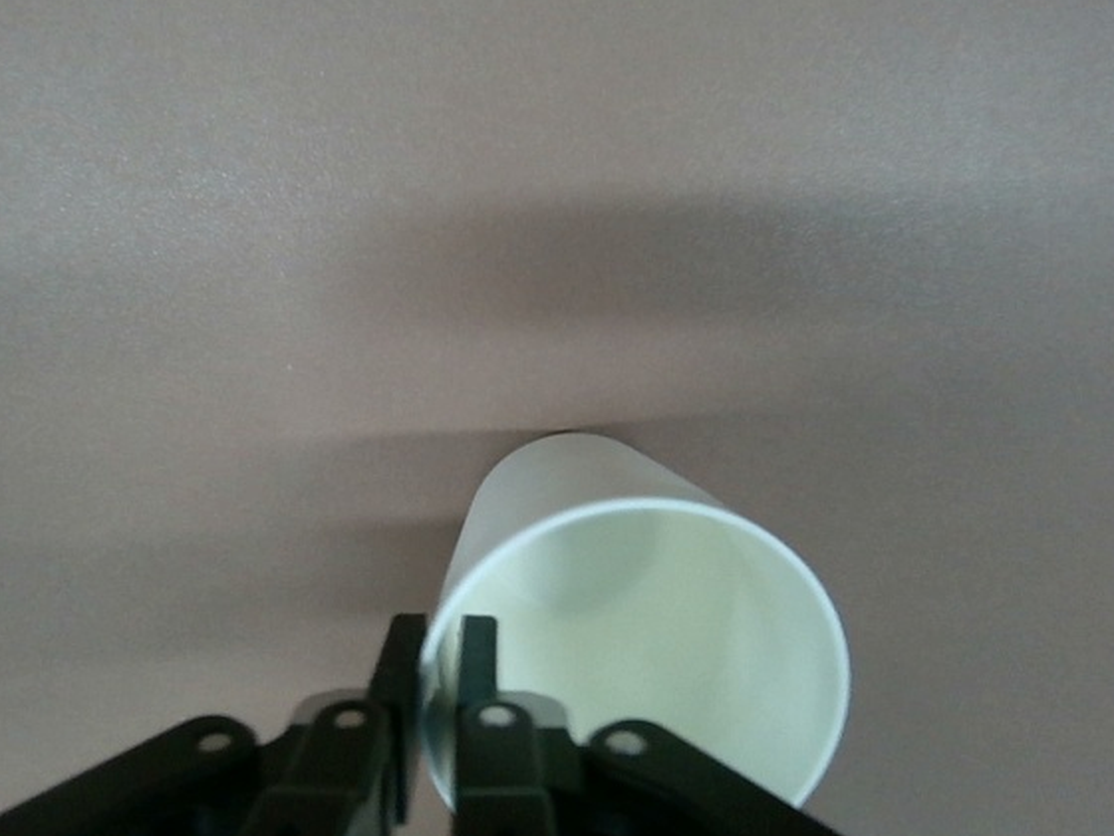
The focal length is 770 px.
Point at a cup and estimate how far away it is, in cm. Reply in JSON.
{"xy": [646, 602], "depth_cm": 20.5}
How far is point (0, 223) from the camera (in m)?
0.192
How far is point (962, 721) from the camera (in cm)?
23.6
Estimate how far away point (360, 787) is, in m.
0.099
